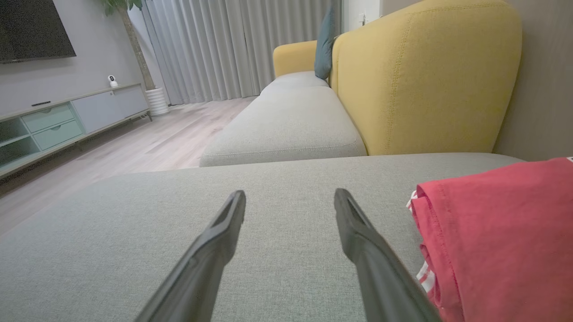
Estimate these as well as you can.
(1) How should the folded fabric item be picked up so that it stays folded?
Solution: Pinch all its layers together and lift gently.
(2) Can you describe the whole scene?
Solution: The view looks along a sofa with grey seats and yellow upholstered parts, with a folded red cloth on the right and a blue-green pillow farther back. On the left, a low cabinet with pale green drawers stands beneath a wall-mounted screen, near a plant in a white pot. Grey curtains hang at the back above a light wood-look floor.
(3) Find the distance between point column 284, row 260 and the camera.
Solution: 263 mm
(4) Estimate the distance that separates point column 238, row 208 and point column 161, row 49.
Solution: 4484 mm
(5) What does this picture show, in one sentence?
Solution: A gripper's two fingers reach over a grey sofa seat in a living room, with a folded red cloth lying on the right.
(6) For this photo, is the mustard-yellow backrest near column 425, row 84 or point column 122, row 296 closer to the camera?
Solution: Point column 122, row 296
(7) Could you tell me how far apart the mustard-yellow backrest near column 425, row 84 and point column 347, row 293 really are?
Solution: 506 mm
